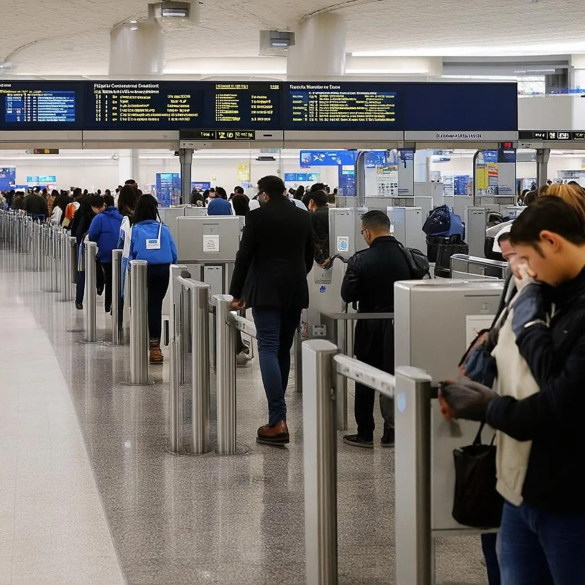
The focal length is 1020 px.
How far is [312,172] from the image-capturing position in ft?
138

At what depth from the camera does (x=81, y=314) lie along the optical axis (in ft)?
41.7

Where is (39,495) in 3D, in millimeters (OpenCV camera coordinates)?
(-1262, 1011, 5070)

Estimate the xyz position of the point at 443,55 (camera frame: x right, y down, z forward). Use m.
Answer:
(4.60, -7.23, 31.02)

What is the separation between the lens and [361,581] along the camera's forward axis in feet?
12.7

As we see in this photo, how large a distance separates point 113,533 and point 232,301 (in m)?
1.70

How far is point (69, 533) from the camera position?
4453 mm

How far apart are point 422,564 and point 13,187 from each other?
156 ft

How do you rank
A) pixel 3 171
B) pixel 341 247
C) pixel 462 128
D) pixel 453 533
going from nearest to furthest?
pixel 453 533 → pixel 341 247 → pixel 462 128 → pixel 3 171

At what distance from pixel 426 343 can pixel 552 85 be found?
30.6 meters

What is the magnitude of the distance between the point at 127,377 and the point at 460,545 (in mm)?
4625

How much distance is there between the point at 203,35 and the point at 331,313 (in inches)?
671

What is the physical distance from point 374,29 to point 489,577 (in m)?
19.6

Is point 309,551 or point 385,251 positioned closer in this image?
point 309,551

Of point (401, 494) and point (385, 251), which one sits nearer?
point (401, 494)

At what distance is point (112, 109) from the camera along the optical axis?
14.4 metres

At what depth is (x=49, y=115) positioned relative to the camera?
1430 cm

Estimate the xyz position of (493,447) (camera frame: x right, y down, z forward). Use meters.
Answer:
(0.49, 0.37, 2.46)

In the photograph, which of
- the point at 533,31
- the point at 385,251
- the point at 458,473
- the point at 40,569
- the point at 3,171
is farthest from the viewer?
the point at 3,171

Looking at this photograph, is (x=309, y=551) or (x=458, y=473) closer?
(x=458, y=473)

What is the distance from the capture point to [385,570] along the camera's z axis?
397 cm

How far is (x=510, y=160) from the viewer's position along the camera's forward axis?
48.8 feet

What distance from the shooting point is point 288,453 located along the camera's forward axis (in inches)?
232
